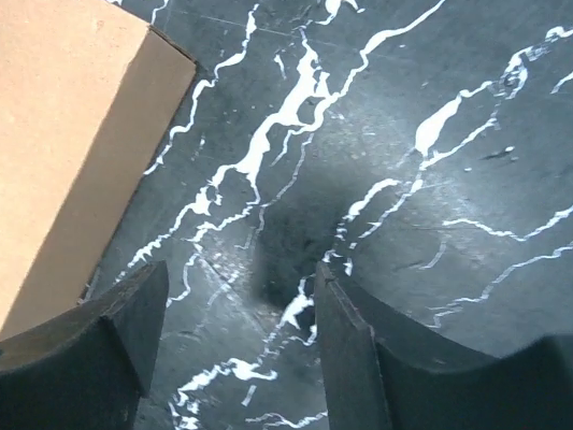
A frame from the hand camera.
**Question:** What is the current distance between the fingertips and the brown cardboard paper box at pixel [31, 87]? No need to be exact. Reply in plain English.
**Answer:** The brown cardboard paper box at pixel [31, 87] lies roughly 11 cm from the fingertips.

